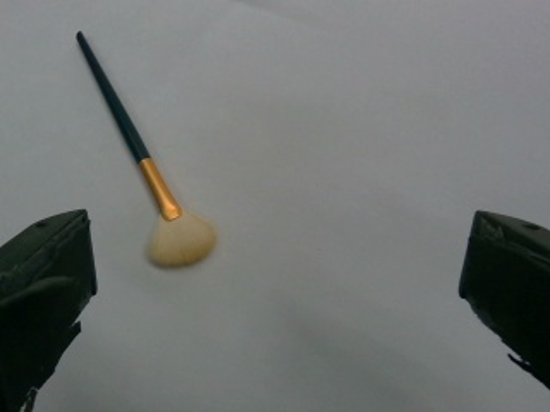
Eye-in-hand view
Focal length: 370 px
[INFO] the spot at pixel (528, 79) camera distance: 21 cm
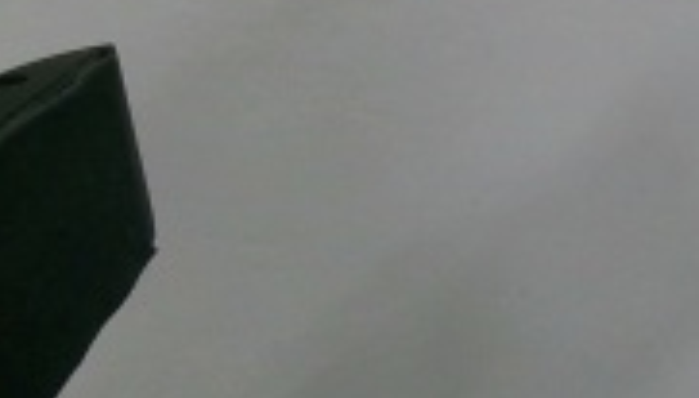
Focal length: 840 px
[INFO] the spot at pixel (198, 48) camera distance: 18 cm
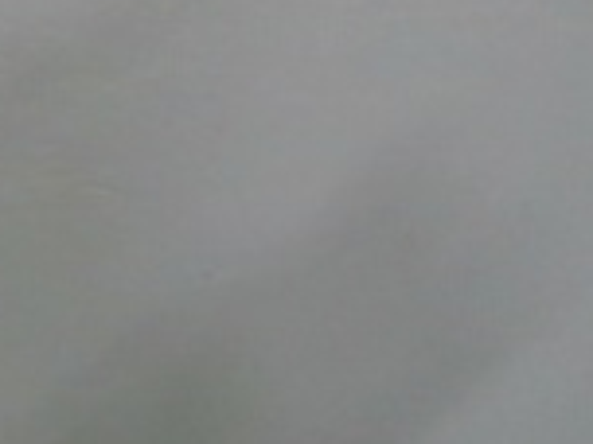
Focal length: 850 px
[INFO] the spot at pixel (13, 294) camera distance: 16 cm
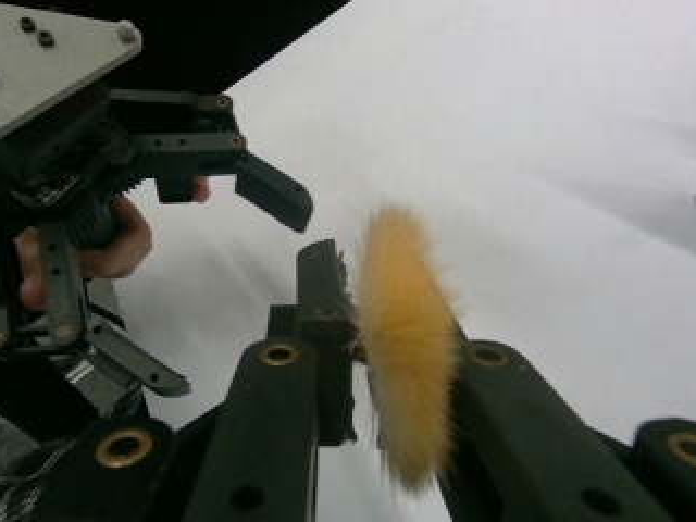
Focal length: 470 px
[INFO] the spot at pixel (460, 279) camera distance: 26 cm
